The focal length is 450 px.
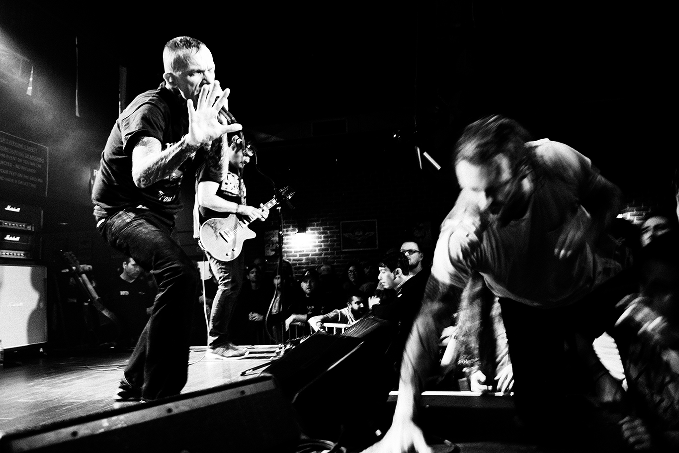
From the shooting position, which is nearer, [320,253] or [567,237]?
[567,237]

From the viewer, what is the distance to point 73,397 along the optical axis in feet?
7.95

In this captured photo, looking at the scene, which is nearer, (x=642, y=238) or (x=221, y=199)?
(x=642, y=238)

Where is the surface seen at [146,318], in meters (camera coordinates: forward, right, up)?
(6.60, -2.81, -1.34)

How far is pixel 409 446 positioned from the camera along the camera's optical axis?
1094mm

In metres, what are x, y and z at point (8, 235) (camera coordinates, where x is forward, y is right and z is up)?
(5.57, -4.08, -0.11)

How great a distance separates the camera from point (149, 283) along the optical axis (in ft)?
21.5

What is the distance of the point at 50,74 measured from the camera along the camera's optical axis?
5.19 meters

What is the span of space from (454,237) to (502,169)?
0.50 metres

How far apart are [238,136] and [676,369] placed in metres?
3.05

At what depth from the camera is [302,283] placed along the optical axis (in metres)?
6.43

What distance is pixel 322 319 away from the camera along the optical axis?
472 centimetres

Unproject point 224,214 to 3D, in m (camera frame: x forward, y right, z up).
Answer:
(3.83, -0.97, 0.11)

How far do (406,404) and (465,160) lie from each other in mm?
878

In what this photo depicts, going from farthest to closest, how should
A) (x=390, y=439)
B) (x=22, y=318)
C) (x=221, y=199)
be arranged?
(x=22, y=318)
(x=221, y=199)
(x=390, y=439)

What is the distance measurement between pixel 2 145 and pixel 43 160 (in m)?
0.59

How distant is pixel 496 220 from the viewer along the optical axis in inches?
58.1

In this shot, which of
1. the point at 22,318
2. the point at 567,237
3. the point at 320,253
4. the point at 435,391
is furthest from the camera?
the point at 320,253

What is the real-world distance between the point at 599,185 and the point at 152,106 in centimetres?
179

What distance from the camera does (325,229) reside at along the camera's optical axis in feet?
29.3

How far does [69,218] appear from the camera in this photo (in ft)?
23.0

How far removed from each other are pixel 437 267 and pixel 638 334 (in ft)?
2.80

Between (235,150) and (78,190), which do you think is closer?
(235,150)
